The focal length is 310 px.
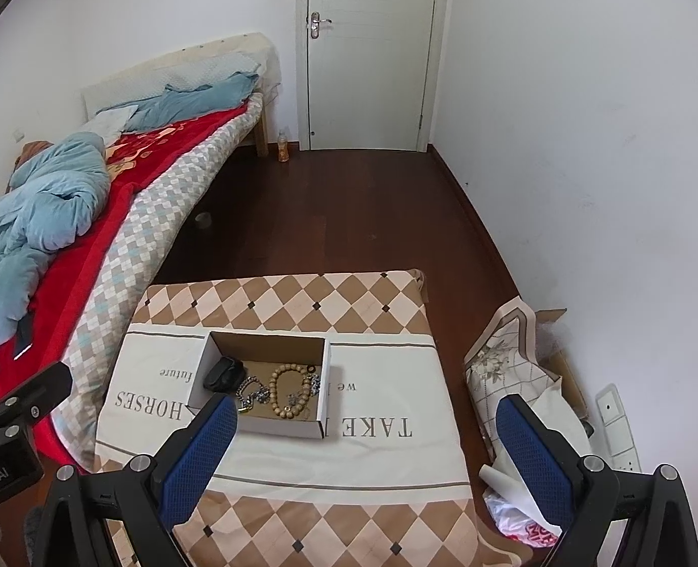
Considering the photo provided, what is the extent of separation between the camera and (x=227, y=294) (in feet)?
1.839

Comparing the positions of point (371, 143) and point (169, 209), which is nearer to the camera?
point (169, 209)

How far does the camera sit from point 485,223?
4.487 feet

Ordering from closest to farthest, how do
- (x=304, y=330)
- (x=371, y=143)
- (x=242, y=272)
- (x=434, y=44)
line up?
(x=304, y=330) → (x=242, y=272) → (x=434, y=44) → (x=371, y=143)

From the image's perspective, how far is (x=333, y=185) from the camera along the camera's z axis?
176.0 centimetres

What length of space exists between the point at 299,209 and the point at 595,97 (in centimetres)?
138.7

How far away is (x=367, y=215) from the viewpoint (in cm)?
153.5

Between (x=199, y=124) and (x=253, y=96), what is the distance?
478 mm

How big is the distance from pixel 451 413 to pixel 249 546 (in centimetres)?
33.9

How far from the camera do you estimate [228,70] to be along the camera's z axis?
1.535 m

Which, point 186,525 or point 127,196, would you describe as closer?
point 186,525

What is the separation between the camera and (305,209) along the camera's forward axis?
5.147ft

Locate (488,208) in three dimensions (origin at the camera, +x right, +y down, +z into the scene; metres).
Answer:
(0.638, -0.357, 1.312)

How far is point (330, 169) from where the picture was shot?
1.898 metres

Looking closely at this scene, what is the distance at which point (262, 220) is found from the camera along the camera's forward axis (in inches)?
59.31

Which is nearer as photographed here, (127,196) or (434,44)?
(127,196)

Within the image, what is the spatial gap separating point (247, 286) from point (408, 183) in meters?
1.468

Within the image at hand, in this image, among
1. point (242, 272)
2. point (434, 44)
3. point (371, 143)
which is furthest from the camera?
point (371, 143)

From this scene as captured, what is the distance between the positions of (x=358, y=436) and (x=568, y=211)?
0.855 m

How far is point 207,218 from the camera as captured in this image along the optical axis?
147.4 centimetres

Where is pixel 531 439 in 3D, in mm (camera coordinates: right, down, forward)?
(55, 47, 74)

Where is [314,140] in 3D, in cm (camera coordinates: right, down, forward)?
(-26.1, -103.7, 208.8)

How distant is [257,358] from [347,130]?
78.67 inches
